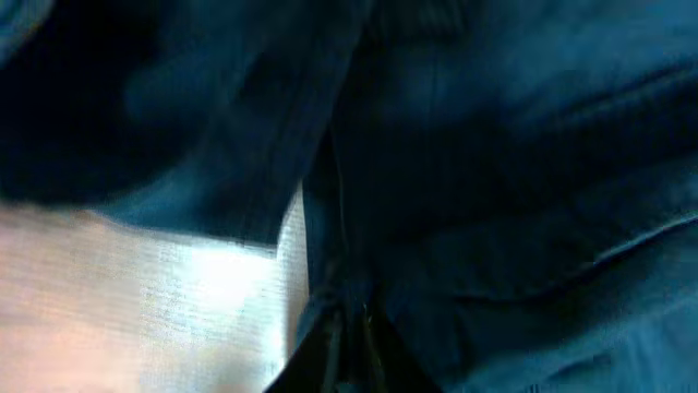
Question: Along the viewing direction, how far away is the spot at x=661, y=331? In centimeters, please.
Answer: About 20.4 centimeters

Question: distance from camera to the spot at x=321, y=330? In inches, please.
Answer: About 3.0 inches

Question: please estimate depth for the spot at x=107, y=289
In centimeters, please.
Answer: About 16.0 centimeters

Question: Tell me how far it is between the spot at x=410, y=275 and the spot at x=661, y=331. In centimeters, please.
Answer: About 15.8 centimeters

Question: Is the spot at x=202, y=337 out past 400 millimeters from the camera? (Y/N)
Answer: N

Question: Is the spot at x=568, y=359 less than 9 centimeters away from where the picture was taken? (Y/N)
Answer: N

